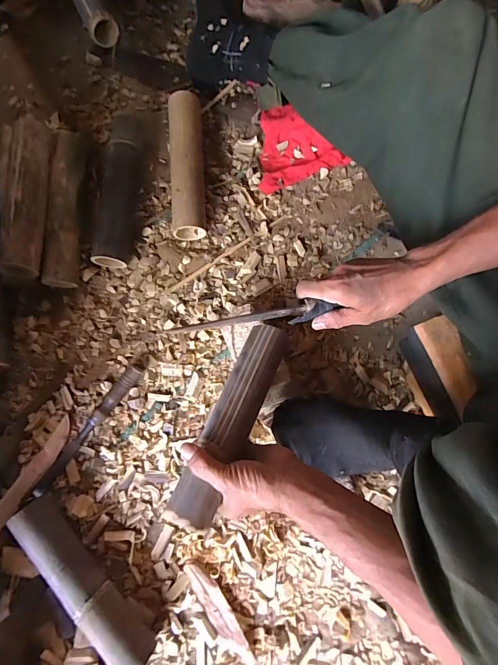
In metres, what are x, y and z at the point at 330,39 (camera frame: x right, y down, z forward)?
(0.113, -0.405, 0.494)

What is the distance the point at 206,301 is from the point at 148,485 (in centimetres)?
30.5

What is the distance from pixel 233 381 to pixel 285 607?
0.345 m

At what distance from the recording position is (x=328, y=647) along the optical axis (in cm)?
50.0

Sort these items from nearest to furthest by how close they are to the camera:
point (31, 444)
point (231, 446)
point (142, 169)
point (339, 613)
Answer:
1. point (231, 446)
2. point (339, 613)
3. point (31, 444)
4. point (142, 169)

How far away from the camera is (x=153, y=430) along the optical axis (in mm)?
567

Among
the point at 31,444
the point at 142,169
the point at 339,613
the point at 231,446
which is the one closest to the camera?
the point at 231,446

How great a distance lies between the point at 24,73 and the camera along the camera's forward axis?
0.695 meters

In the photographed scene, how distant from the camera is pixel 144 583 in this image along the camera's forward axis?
52.1cm

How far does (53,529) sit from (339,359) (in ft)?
1.630

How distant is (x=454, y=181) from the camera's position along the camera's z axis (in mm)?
438

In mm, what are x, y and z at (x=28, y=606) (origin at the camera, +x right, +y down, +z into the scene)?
(-331, 410, 536)

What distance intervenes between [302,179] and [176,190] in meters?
0.223

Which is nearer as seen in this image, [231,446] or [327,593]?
[231,446]

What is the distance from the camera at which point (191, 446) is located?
0.405m

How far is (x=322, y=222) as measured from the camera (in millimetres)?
628

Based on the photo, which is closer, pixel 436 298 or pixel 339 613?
pixel 436 298

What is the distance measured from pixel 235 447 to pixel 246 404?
0.052 meters

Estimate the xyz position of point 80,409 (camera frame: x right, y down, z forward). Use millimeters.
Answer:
(-273, 124, 578)

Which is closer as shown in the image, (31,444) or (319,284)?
(319,284)

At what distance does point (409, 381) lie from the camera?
1.853 feet

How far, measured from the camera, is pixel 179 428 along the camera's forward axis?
568 mm

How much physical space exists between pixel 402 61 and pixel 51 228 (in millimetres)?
550
